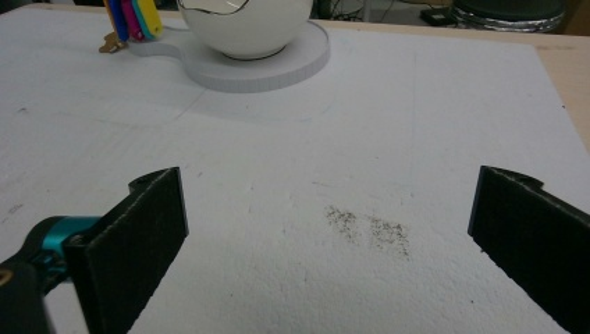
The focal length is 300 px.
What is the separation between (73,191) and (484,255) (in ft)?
0.897

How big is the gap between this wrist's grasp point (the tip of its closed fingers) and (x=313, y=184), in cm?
9.9

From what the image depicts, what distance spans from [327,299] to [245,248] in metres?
0.055

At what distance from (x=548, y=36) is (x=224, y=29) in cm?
38.3

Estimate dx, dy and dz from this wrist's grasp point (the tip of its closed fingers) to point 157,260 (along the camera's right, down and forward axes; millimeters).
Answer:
(-43, 17, -37)

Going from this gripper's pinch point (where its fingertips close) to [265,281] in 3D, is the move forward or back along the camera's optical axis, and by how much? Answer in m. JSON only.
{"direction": "forward", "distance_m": 0.051}

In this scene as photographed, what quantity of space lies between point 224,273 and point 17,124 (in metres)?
0.266

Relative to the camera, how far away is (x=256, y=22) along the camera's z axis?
265mm

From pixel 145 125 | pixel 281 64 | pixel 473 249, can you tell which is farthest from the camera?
pixel 281 64

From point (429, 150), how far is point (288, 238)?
12.7cm

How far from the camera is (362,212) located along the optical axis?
7.56 inches

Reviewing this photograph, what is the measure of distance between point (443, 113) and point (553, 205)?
8.35 inches

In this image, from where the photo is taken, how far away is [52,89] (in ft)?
1.064

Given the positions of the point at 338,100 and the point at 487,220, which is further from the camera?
the point at 338,100

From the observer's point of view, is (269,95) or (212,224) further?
(269,95)

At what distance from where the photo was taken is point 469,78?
0.966 feet

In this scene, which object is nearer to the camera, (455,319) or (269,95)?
(455,319)

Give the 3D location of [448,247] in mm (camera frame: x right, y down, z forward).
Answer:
(88, 46, 172)

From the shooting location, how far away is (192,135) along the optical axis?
25.6 cm

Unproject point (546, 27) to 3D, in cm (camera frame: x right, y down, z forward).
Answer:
(73.3, -40.6, 87.7)

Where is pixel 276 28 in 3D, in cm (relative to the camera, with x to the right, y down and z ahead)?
(-1.7, -12.7, 27.9)

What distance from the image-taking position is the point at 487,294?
0.503 feet

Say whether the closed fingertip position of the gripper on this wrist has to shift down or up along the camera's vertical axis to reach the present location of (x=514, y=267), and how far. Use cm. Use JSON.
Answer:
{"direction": "down", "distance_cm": 1.9}

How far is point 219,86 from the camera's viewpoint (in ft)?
0.980

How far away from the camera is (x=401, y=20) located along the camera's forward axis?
6.507 feet

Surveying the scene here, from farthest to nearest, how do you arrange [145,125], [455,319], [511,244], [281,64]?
[281,64] > [145,125] > [455,319] > [511,244]

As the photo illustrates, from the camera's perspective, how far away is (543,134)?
0.767 ft
